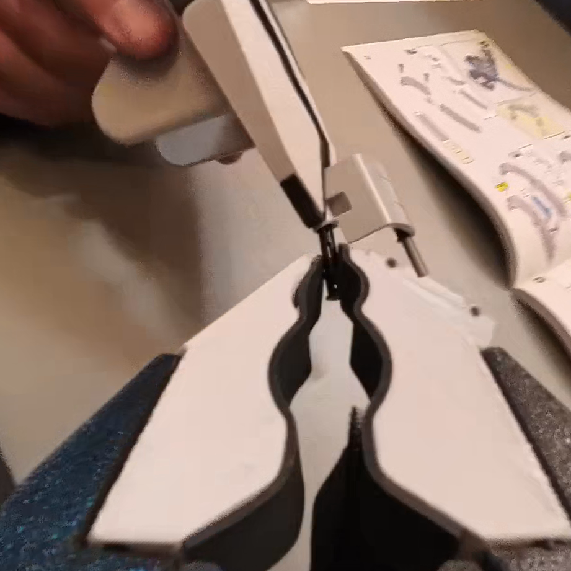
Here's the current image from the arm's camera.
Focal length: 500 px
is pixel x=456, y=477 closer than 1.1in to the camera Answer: Nope
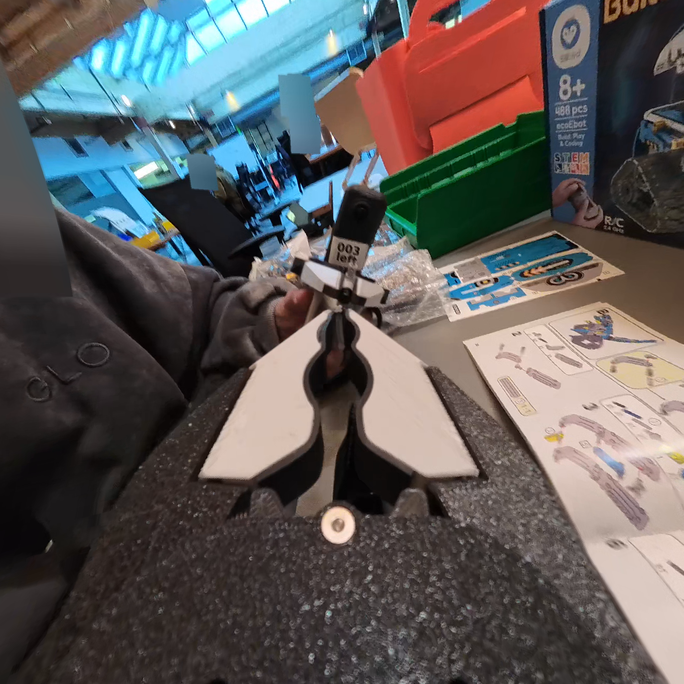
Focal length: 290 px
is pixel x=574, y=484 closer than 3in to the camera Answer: Nope
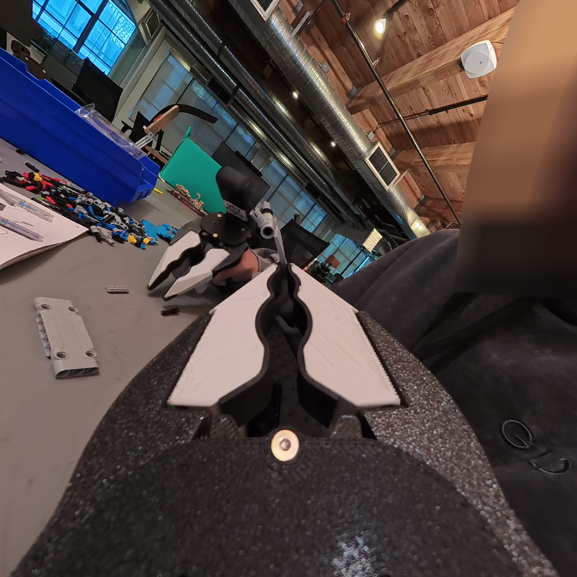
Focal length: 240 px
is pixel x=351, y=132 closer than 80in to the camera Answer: Nope
